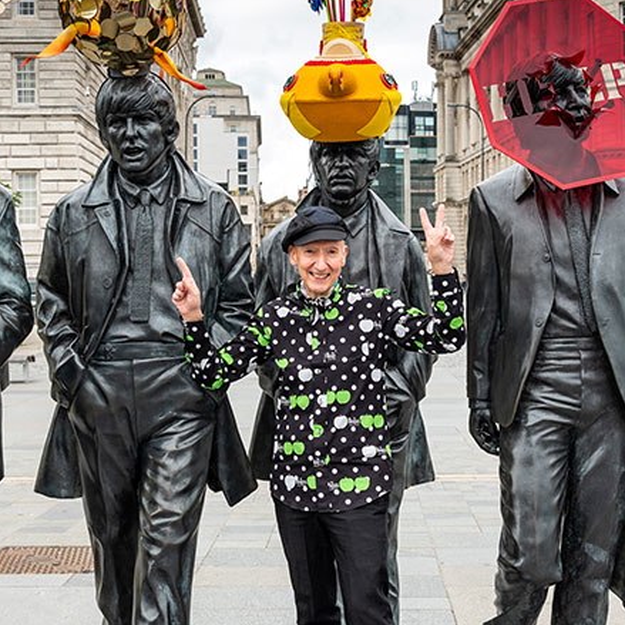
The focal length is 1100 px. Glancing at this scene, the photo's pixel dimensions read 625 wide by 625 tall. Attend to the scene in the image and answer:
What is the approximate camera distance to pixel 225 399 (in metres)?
4.08

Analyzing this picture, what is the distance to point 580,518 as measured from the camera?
12.4 ft

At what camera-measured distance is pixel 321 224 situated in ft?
12.0

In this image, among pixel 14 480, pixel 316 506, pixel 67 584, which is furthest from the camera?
pixel 14 480

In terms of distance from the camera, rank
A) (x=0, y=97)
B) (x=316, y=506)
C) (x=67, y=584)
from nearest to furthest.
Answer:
1. (x=316, y=506)
2. (x=67, y=584)
3. (x=0, y=97)

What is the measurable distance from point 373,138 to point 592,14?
1025 mm

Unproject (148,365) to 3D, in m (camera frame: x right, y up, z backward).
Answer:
(-0.58, -0.19, -3.85)

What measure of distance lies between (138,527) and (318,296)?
43.6 inches

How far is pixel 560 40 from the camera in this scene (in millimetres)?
3911

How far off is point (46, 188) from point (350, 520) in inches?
1641

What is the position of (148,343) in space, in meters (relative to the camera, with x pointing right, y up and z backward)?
(-0.58, -0.11, -3.88)

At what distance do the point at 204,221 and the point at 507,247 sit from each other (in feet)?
3.57

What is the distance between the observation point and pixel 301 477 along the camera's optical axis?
3553 mm

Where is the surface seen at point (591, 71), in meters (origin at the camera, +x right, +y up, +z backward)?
(0.96, 0.83, -3.90)

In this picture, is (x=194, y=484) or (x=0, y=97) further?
(x=0, y=97)

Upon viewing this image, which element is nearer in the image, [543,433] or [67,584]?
[543,433]

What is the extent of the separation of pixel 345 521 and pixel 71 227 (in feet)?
4.87

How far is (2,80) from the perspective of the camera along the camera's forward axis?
4326 centimetres

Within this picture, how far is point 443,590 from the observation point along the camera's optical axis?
6.07m

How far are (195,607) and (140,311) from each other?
7.93 feet

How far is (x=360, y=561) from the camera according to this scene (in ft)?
11.5

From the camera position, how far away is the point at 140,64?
3.97 meters
